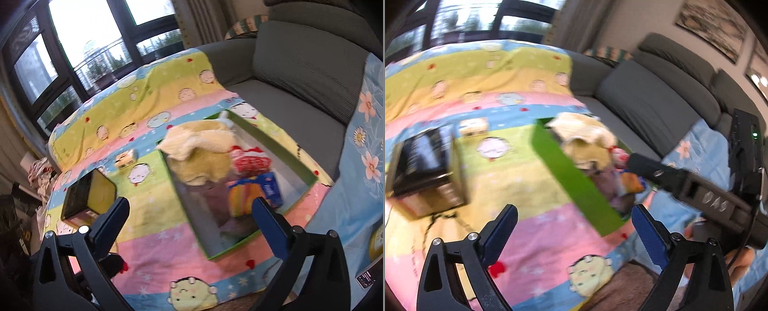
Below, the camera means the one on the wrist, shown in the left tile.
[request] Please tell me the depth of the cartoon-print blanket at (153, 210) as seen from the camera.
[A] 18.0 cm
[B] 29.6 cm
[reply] B
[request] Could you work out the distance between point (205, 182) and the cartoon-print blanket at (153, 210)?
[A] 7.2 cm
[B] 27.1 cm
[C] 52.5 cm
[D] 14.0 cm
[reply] D
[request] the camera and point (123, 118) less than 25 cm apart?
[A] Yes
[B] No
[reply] B
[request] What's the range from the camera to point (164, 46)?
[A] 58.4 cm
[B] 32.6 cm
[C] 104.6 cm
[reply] C
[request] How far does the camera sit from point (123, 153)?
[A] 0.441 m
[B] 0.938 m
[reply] A
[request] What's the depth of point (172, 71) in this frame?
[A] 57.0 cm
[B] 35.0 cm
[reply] A
